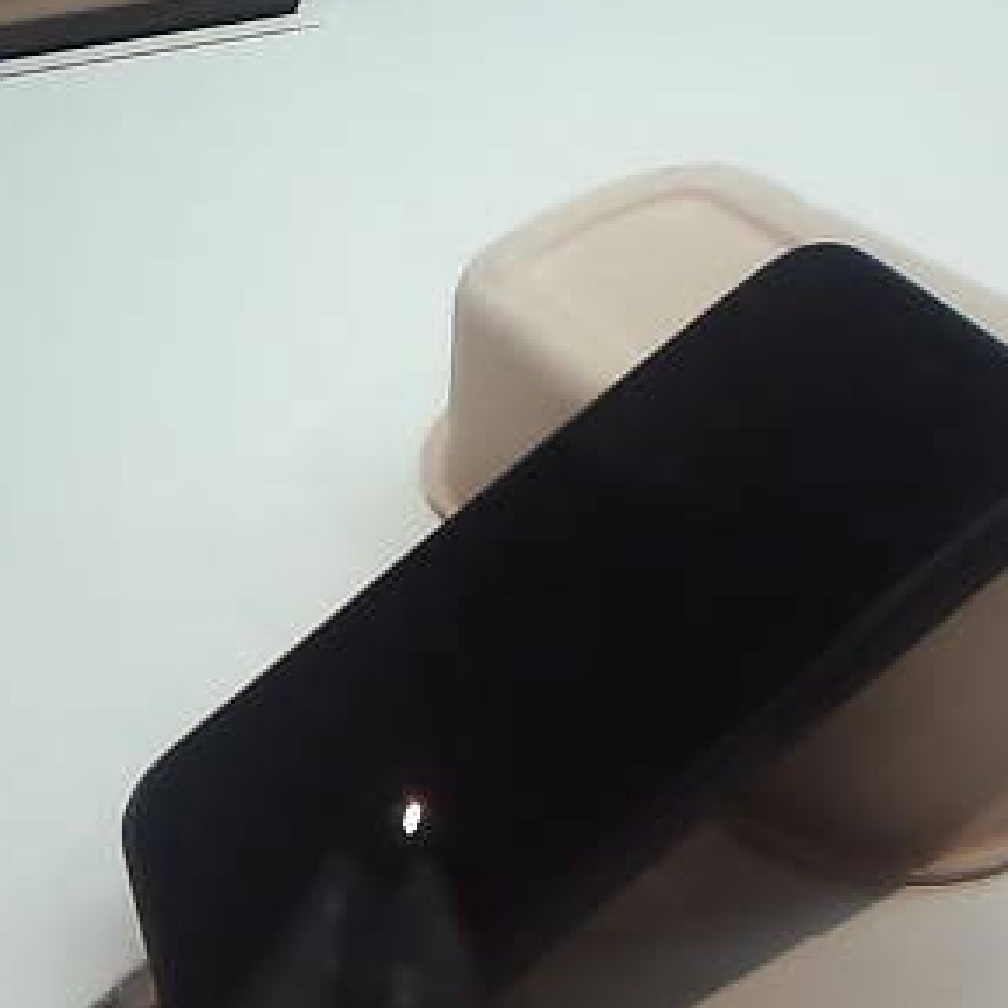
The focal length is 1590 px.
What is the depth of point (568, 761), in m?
0.234
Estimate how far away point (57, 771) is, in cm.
31.6
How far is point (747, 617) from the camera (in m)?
0.237
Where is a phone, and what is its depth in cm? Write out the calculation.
Pixel: (775, 505)
Edges: (166, 1006), (986, 333)
Size in the image = √((986 - 166)² + (1006 - 333)²) = 1061 px
True size ≈ 16.3 cm
Depth = focal length × true size / size in the image = 1590 × 16.3 / 1061 = 24.4 cm
